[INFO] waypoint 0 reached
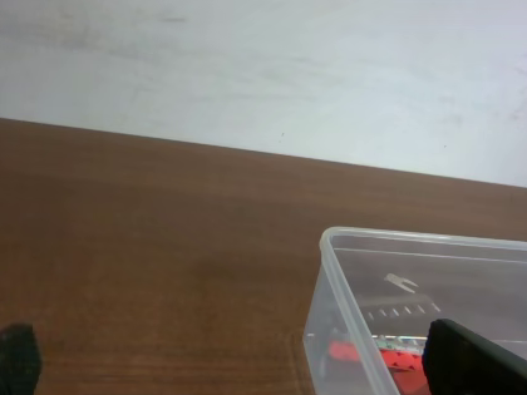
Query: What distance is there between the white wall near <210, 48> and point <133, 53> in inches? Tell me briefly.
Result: roughly 4.1 inches
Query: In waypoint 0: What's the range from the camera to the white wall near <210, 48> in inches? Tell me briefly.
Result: Somewhere near 21.8 inches.
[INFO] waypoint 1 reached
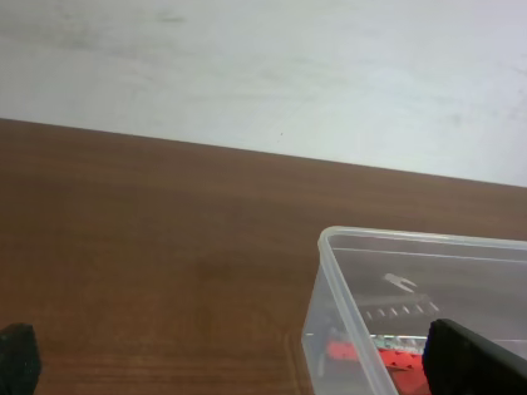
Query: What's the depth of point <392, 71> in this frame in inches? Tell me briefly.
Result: I'd say 23.8 inches.
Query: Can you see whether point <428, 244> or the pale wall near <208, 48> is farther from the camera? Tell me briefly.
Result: The more distant is the pale wall near <208, 48>.
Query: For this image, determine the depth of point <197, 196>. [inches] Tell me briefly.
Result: Its depth is about 19.0 inches.
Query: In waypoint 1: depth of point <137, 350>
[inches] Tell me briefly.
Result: Roughly 11.1 inches.
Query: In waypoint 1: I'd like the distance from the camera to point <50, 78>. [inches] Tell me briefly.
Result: Looks like 21.4 inches.
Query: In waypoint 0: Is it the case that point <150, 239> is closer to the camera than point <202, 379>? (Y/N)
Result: N
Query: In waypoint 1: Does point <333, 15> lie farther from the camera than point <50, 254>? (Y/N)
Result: Y
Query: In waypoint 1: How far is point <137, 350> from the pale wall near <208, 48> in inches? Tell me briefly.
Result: ~16.3 inches
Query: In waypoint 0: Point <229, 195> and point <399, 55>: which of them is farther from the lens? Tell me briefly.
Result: Point <399, 55> is more distant.
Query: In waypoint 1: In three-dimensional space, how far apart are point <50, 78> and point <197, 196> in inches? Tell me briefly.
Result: Roughly 11.0 inches.
